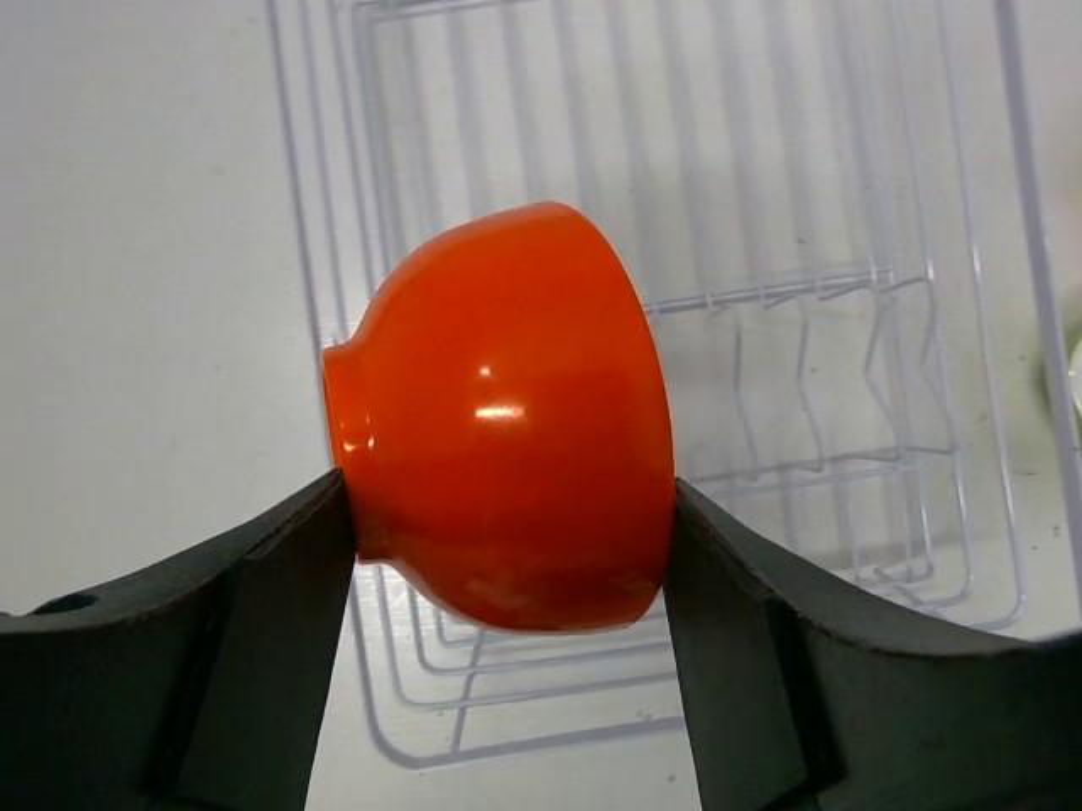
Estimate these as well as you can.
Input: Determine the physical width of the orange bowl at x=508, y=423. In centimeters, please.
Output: 6.7
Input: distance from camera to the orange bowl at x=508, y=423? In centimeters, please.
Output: 12.3
